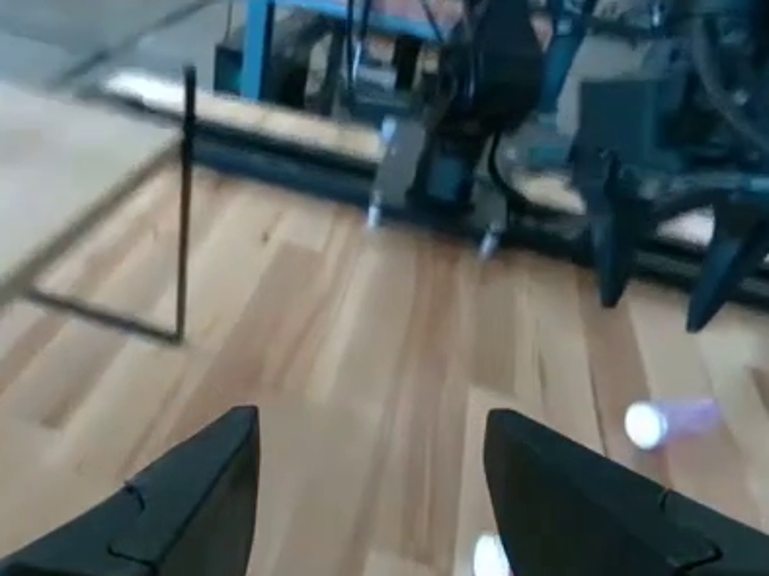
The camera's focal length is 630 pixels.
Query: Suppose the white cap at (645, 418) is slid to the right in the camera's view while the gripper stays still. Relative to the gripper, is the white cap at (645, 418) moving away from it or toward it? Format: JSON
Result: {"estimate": "away from it"}
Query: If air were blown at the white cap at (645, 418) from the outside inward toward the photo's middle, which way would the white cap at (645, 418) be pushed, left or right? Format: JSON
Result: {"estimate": "left"}
